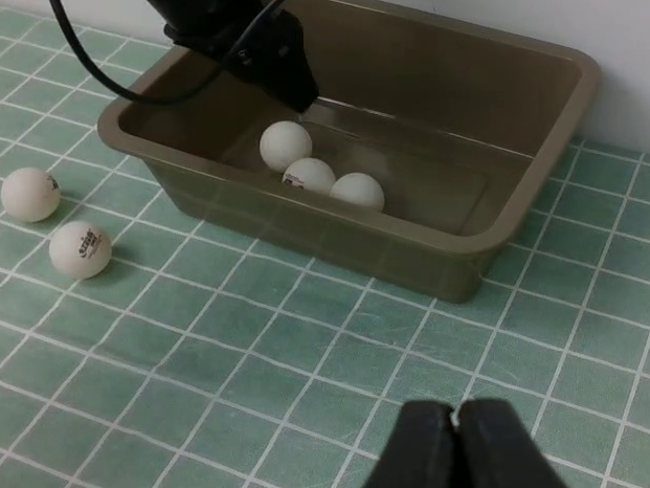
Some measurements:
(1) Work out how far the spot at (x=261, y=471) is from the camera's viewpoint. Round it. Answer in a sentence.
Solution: The distance from the camera to the spot at (x=261, y=471) is 57 centimetres.
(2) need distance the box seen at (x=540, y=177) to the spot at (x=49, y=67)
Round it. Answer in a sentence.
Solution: The segment joining the box seen at (x=540, y=177) and the spot at (x=49, y=67) has a length of 50 centimetres.
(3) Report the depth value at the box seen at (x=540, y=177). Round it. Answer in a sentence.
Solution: In this image, the depth of the box seen at (x=540, y=177) is roughly 59 centimetres.
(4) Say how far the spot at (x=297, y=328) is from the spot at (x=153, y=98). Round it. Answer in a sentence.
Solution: Going straight from the spot at (x=297, y=328) to the spot at (x=153, y=98) covers 20 centimetres.
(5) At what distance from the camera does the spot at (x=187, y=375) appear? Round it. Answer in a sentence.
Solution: The camera is separated from the spot at (x=187, y=375) by 63 centimetres.
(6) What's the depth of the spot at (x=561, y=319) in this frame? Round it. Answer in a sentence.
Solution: Measured from the camera, the spot at (x=561, y=319) is 63 centimetres away.
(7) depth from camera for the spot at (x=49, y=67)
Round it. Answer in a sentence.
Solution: The distance between the lens and the spot at (x=49, y=67) is 89 centimetres.
